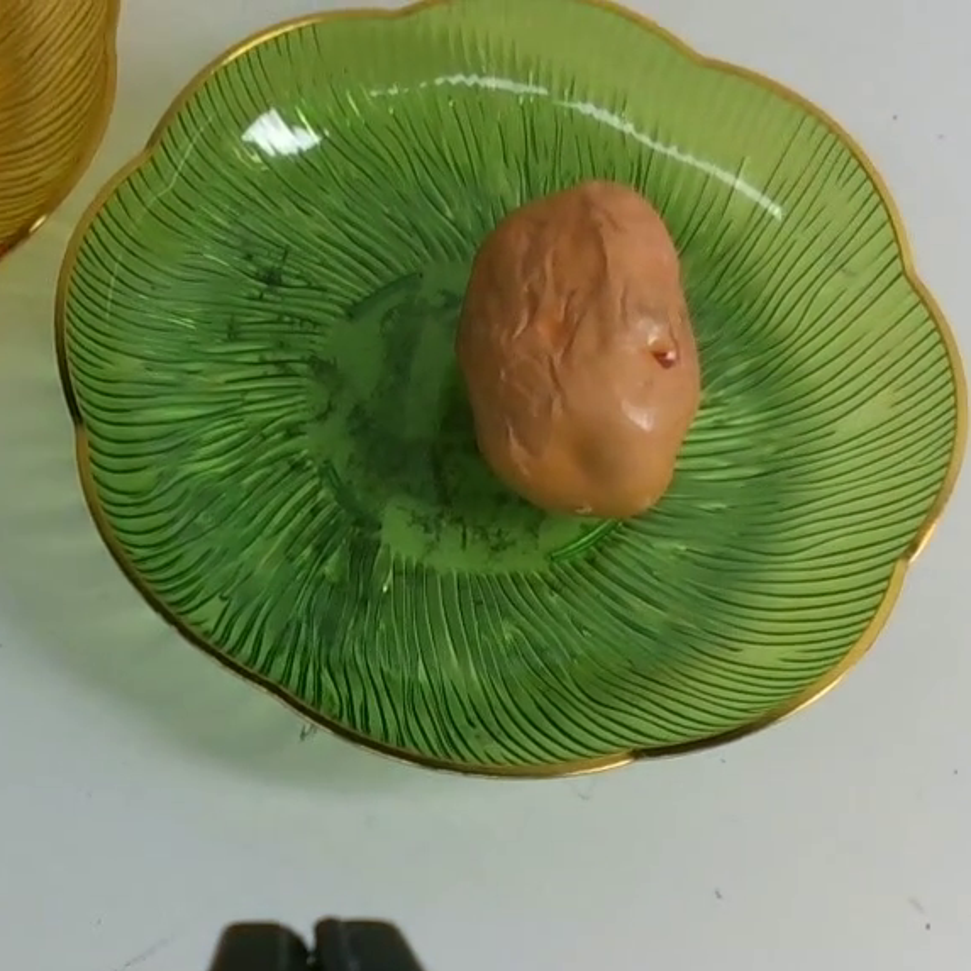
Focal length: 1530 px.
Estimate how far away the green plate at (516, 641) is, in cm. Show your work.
Physical size ≈ 24.6 cm
Edges: (116, 178), (897, 586)
Size in pixels = √((897 - 116)² + (586 - 178)²) = 881 px
Depth = focal length · physical size / size in pixels = 1530 · 24.6 / 881 = 42.7 cm
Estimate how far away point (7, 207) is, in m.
0.475
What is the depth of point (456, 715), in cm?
42.3
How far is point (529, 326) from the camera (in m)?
0.421
